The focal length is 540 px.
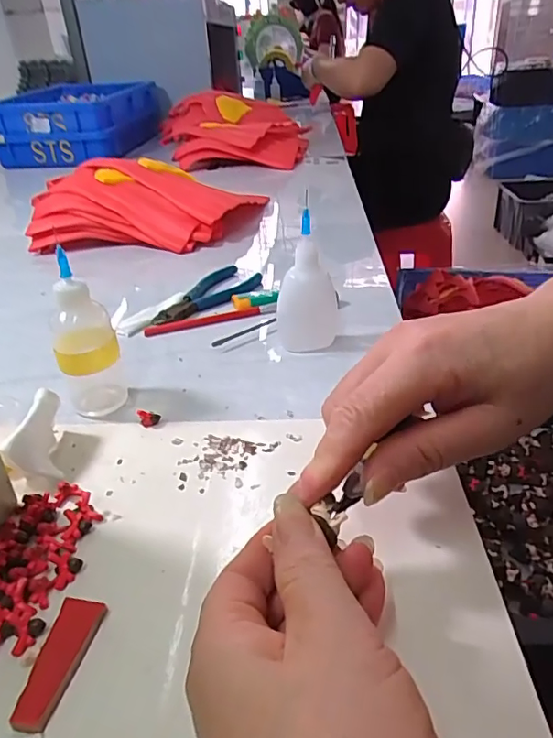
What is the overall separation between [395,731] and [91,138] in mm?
1047

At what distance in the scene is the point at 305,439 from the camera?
0.322m

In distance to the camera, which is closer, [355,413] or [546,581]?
[355,413]

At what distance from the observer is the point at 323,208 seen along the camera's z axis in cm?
103.7

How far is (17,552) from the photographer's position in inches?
9.94

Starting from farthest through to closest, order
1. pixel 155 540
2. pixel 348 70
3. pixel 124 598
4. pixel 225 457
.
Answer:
1. pixel 348 70
2. pixel 225 457
3. pixel 155 540
4. pixel 124 598

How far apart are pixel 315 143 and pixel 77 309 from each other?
2.942 ft

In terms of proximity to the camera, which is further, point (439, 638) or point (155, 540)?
point (155, 540)

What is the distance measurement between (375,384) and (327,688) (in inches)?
4.53

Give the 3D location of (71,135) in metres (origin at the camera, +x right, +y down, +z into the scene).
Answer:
(-0.369, -0.420, 0.976)

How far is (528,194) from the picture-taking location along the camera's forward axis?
2.584 m

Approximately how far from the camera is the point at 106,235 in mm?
620

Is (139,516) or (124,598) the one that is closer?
(124,598)

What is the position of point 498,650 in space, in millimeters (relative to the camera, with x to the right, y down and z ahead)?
(85, 108, 207)

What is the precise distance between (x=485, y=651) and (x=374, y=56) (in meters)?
1.240

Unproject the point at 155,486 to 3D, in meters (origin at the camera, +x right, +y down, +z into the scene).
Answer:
(-0.067, 0.065, 0.297)

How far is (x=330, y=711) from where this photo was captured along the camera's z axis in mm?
124

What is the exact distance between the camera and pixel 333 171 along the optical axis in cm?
94.6

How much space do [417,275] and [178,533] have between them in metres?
1.309

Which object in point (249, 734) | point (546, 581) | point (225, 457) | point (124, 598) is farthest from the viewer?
point (546, 581)

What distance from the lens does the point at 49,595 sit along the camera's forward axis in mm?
239

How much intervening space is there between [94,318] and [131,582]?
16.7 cm

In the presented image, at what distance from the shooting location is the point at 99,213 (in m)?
0.611
